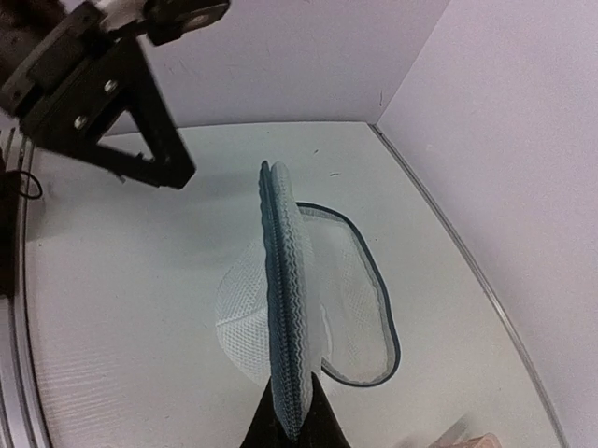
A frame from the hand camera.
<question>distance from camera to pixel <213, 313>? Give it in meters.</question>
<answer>0.359</answer>
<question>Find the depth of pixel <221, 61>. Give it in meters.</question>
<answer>0.482</answer>
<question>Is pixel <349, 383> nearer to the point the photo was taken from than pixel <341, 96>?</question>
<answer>yes</answer>
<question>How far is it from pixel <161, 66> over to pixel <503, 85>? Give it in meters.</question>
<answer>0.612</answer>
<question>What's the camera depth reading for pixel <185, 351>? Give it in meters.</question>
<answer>0.321</answer>
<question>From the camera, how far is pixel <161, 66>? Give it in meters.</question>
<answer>0.441</answer>
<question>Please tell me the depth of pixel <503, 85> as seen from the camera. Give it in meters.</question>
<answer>0.481</answer>
